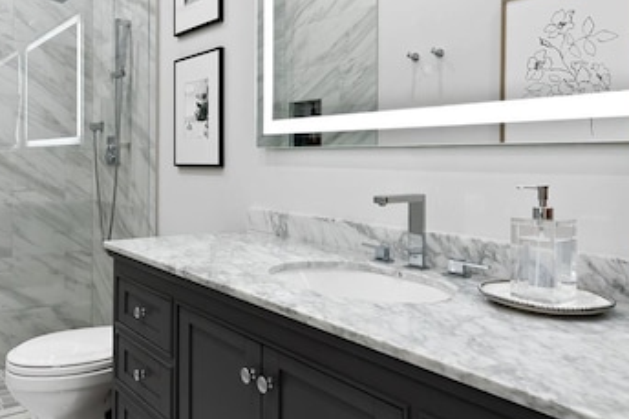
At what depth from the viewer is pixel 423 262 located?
56.9 inches

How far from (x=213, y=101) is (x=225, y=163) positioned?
0.80 ft

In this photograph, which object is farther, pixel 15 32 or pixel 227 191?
pixel 15 32

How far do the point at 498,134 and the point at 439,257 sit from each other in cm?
31

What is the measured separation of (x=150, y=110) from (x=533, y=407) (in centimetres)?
216

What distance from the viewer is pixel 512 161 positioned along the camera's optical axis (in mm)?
1335

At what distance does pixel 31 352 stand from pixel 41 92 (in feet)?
4.16

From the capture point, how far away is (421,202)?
1447mm

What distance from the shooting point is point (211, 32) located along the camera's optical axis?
2171mm

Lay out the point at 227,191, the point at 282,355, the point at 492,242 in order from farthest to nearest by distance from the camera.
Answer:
the point at 227,191 > the point at 492,242 > the point at 282,355

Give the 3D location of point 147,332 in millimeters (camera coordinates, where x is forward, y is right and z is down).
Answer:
(1537, -452, 330)

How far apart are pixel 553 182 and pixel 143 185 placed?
1.85 meters

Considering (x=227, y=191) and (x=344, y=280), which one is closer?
(x=344, y=280)

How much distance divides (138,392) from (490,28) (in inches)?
50.8

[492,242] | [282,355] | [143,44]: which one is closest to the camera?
[282,355]

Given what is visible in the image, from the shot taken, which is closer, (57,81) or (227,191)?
(227,191)

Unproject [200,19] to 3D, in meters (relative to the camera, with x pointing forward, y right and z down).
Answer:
(2.18, -0.44, -0.74)

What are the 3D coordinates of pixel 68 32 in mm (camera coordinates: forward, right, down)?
(2602, -1183, -855)

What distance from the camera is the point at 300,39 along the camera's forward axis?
181 cm

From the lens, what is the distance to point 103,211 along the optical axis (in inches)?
112

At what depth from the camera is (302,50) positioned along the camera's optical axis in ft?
5.95

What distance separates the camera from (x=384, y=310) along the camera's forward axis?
3.40 feet

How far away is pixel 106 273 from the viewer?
9.27ft
